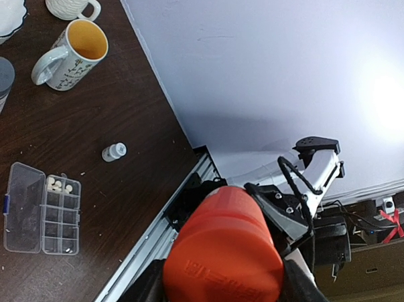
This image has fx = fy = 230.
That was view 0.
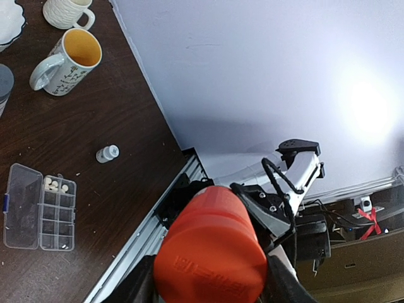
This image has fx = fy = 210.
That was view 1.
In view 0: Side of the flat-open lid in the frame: left.
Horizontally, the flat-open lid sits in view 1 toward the left.
